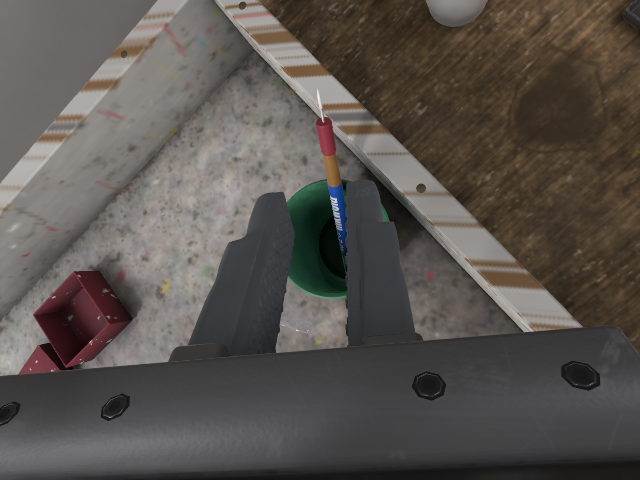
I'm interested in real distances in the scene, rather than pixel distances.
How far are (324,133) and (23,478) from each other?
145 millimetres

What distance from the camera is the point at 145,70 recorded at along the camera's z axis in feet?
0.827

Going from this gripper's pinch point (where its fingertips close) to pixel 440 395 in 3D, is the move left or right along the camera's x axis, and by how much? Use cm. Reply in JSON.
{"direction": "right", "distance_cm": 1.7}

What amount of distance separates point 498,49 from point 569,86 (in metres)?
0.054

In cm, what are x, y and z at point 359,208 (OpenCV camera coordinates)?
(1.2, -1.0, 12.9)

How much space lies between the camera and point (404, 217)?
0.870 feet

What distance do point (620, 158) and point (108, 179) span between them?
13.88 inches

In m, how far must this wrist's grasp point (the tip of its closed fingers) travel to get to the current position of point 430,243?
0.127

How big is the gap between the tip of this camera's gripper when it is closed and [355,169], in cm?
12.9

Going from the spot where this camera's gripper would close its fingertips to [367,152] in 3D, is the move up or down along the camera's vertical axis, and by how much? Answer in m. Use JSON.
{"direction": "up", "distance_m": 0.031}

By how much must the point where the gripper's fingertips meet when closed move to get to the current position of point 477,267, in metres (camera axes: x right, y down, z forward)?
(0.071, 0.024, 0.031)

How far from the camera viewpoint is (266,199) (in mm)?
145

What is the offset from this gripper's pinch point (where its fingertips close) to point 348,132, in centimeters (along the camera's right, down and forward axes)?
(1.4, -4.2, 5.0)

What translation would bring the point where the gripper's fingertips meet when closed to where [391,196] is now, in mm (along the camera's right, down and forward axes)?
(47, -17, 114)

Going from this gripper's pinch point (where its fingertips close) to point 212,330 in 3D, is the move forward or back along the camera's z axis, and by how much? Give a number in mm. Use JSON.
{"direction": "back", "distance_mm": 58}

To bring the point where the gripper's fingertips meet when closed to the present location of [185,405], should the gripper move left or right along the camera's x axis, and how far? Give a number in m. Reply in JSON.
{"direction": "left", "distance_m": 0.021}

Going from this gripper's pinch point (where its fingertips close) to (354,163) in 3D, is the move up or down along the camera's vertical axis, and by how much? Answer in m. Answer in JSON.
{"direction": "up", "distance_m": 0.040}

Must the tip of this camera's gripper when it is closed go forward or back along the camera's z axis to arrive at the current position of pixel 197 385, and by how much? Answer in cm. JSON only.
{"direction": "back", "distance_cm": 8.6}

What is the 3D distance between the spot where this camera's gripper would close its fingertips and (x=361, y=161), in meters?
0.131

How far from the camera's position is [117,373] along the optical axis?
7.4cm
